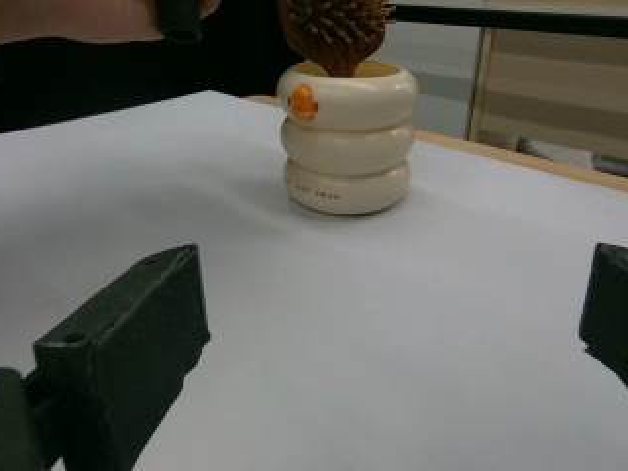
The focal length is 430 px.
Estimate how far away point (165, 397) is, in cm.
7.7
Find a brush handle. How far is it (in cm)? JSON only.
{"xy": [173, 22], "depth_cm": 26.5}
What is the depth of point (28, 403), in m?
0.054
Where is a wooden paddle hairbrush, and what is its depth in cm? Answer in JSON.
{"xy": [332, 28], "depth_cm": 29.3}
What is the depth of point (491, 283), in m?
0.257
